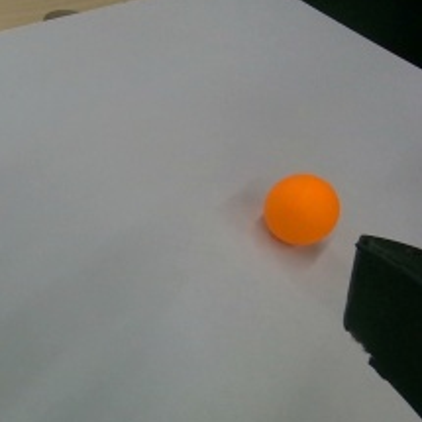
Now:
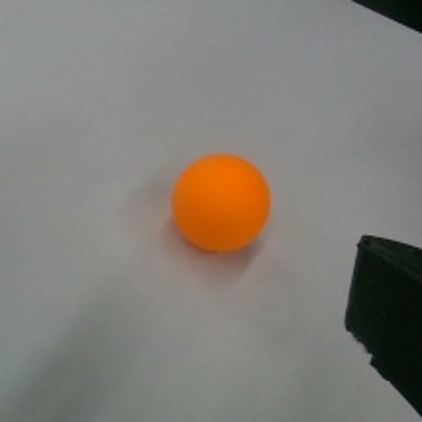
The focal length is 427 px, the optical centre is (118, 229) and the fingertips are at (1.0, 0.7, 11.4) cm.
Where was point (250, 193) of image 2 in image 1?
[325, 203]
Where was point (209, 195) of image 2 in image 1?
[296, 202]
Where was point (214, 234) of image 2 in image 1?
[298, 230]
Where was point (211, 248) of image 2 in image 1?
[291, 242]
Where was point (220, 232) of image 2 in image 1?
[303, 229]
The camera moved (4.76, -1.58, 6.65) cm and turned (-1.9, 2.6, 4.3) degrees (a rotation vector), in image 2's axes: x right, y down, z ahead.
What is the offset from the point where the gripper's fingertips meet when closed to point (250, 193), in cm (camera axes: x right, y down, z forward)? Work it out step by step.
Same point in image 1: (325, 203)
Lens distortion: small
Without the rotation = (325, 203) rotated by (1.9, -2.6, -4.3) degrees = (299, 175)
Shift in x = 299 − 250 = 49 px
Pixels from centre = 299 − 118 = 181 px
Depth = (focal length × move right − pixels from centre × move ahead) / shift = (427 × 4.76 − 181 × 6.65) / 49 = (2032.52 − 1203.65) / 49 = 828.87 / 49 = 16.9 cm
Right of the camera = (x − centre x) × depth / focal length = (250 − 118) × 16.9 / 427 = 5.2 cm
Down from the camera = (y − centre y) × depth / focal length = (193 − 229) × 16.9 / 427 = -1.4 cm
Offset = (right, down, depth) − fingertips = (5.2, -1.4, 16.9) − (1.0, 0.7, 11.4) = (4.2, -2.1, 5.5) cm
Between the fingers? no
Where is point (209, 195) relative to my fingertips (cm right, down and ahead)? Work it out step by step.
Same point in image 1: (296, 202)
Lens distortion: small
Without the rotation = (296, 202) rotated by (1.9, -2.6, -4.3) degrees = (271, 176)
Shift in x = 271 − 209 = 62 px
Pixels from centre = 271 − 118 = 153 px
Depth = (focal length × move right − pixels from centre × move ahead) / shift = (427 × 4.76 − 153 × 6.65) / 62 = (2032.52 − 1017.45) / 62 = 1015.07 / 62 = 16.4 cm
Right of the camera = (x − centre x) × depth / focal length = (209 − 118) × 16.4 / 427 = 3.5 cm
Down from the camera = (y − centre y) × depth / focal length = (195 − 229) × 16.4 / 427 = -1.3 cm
Offset = (right, down, depth) − fingertips = (3.5, -1.3, 16.4) − (1.0, 0.7, 11.4) = (2.5, -2.0, 5.0) cm
Between the fingers? no
